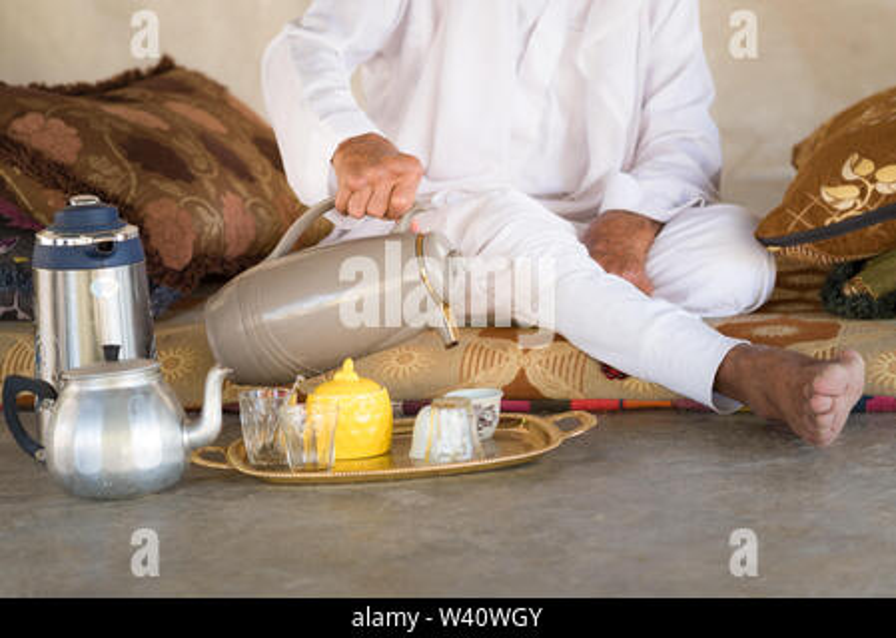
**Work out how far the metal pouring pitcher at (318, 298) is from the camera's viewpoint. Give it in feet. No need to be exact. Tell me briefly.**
Maybe 7 feet.

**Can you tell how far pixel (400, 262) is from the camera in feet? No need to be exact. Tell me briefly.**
About 7 feet.

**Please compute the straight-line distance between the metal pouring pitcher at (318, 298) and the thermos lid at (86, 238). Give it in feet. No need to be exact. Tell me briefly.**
1 foot or so.

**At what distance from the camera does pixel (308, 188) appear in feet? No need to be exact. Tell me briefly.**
Roughly 8 feet.

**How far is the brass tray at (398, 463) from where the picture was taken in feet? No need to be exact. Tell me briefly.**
The depth is 7 feet.

